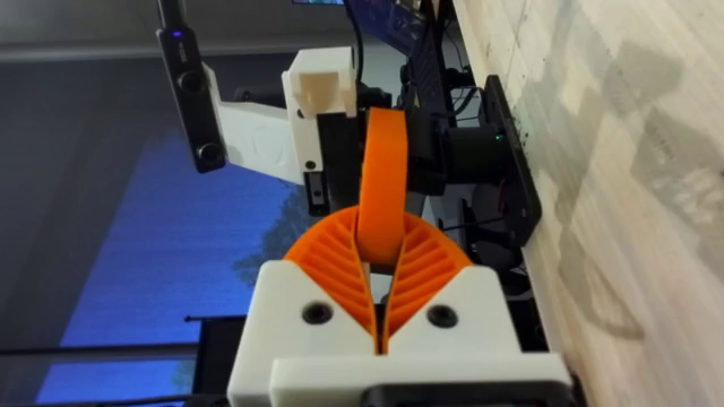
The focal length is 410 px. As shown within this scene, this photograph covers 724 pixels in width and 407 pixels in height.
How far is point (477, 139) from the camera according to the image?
17.07 inches

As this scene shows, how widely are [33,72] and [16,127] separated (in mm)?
484

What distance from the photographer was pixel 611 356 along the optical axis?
0.274m

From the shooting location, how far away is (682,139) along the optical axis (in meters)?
0.204

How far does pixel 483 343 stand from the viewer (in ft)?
0.361

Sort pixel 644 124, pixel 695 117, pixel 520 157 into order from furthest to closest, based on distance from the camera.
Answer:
pixel 520 157, pixel 644 124, pixel 695 117

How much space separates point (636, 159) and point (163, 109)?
318.3cm

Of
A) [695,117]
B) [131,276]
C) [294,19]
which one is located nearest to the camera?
[695,117]

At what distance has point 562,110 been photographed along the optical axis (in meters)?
0.326

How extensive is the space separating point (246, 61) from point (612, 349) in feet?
12.561

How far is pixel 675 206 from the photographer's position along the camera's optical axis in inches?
8.27

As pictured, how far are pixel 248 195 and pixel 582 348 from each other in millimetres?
2534

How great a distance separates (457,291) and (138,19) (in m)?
3.766

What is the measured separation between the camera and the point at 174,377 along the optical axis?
7.587 feet

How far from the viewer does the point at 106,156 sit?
2758mm

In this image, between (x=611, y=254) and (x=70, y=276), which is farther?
(x=70, y=276)

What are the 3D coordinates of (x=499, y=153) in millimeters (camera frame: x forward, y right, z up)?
(429, 137, 46)

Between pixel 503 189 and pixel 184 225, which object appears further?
pixel 184 225

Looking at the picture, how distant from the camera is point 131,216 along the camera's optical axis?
259.6 centimetres

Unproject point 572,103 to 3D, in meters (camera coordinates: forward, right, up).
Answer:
(0.309, 0.154, 0.071)

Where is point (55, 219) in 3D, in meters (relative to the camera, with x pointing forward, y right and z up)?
(2.588, -1.948, -0.140)

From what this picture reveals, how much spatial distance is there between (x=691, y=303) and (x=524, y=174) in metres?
0.207

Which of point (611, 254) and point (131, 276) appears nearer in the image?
point (611, 254)
